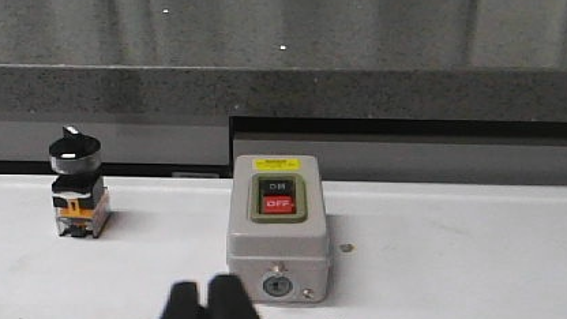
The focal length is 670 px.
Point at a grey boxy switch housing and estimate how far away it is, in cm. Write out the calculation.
Pixel: (278, 250)
Edge pixels: (228, 229), (327, 229)
Size in the image = 327 - 228 = 99 px
Actual size ≈ 5.6 cm
Depth = focal length * actual size / size in the image = 670 * 5.6 / 99 = 37.9 cm
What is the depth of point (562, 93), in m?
0.46
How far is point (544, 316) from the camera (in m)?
0.38
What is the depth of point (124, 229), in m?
0.47
